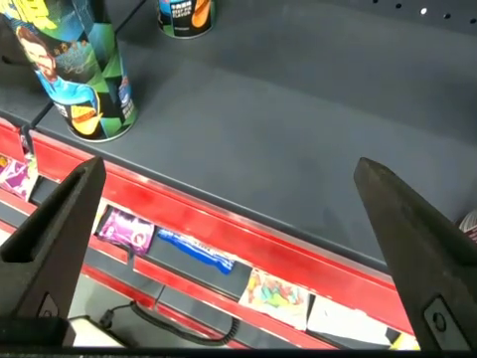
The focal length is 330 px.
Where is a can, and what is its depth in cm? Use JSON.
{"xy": [62, 28], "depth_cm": 20.0}
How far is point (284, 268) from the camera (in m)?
0.264
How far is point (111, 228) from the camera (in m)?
0.691
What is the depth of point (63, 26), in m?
0.200
